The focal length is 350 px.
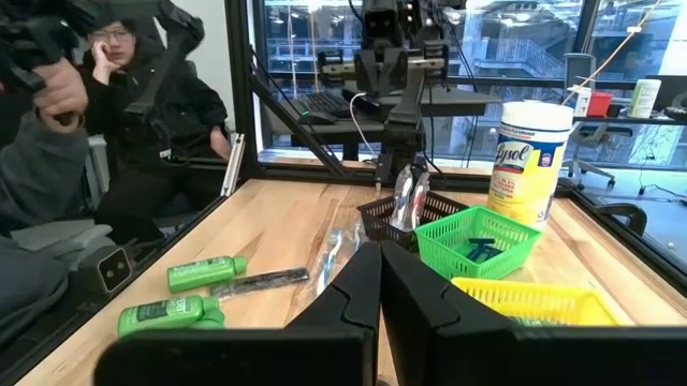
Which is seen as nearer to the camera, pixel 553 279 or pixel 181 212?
pixel 553 279

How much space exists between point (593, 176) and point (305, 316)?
4.06 m

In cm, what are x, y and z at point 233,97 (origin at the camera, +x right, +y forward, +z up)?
(-26.3, 77.7, 21.6)

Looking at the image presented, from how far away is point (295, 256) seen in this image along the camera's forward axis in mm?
533

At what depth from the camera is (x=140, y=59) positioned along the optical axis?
59.92 inches

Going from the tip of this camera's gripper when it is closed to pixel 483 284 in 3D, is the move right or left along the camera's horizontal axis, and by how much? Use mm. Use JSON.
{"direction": "right", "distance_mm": 137}

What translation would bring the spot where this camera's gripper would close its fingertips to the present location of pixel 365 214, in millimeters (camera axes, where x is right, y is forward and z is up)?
(14, 465, -17)

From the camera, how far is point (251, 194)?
0.76 m

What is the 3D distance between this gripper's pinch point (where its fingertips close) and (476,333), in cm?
6.4

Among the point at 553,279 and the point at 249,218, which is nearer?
the point at 553,279

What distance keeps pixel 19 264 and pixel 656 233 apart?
10.789 feet

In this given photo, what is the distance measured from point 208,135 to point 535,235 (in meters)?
1.56

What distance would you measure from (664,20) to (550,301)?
412.5 cm

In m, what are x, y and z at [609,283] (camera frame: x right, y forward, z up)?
(0.365, 0.487, -0.128)

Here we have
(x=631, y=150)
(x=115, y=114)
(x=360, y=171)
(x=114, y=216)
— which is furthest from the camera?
(x=631, y=150)

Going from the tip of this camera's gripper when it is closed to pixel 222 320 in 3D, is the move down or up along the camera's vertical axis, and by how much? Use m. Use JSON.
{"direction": "down", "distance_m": 0.124}

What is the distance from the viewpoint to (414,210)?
588 millimetres

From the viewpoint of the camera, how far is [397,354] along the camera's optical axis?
0.265 feet

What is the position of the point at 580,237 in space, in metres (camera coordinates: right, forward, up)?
(0.401, 0.603, -0.078)

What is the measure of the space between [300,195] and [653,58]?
4035 millimetres

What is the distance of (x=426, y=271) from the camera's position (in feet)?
0.27

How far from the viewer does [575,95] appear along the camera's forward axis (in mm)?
2131

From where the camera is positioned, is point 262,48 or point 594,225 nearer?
point 594,225

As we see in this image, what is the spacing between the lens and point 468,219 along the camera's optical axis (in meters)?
0.57

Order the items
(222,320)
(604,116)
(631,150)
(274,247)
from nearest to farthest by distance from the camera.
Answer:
1. (222,320)
2. (274,247)
3. (604,116)
4. (631,150)

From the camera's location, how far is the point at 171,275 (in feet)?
1.45

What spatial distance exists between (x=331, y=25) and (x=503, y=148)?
3125mm
